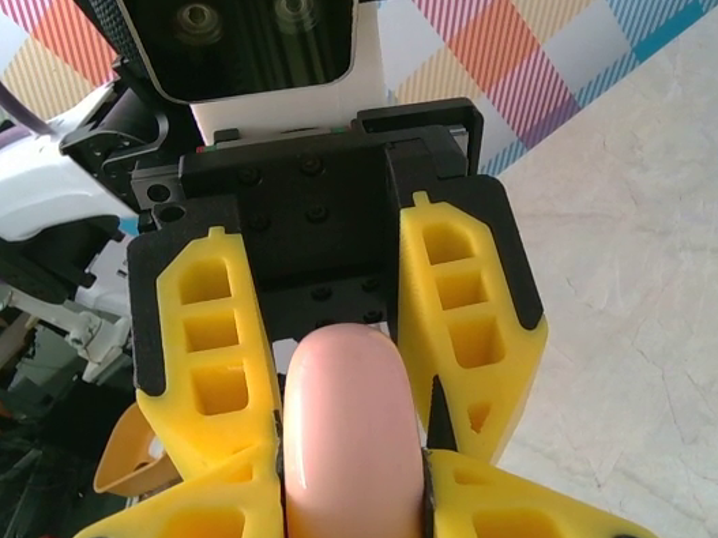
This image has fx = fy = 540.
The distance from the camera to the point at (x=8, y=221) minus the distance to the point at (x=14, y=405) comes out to -2.979 meters.
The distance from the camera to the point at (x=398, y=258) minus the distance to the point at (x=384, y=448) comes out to 0.064 meters.
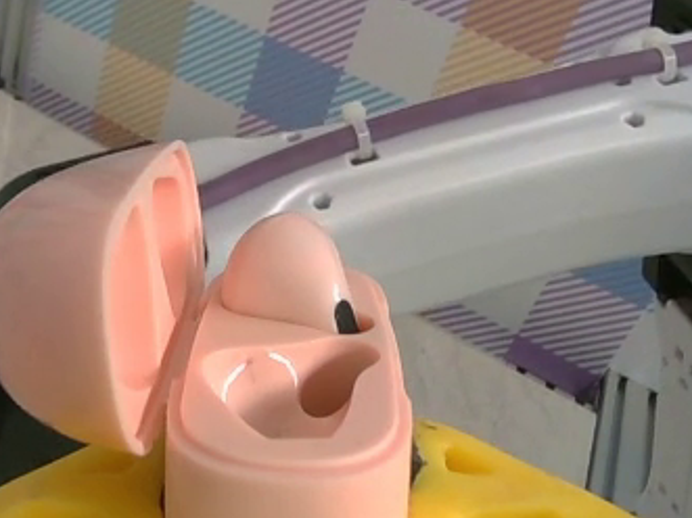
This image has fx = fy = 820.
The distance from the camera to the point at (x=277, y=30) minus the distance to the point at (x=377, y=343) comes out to 0.717 meters.
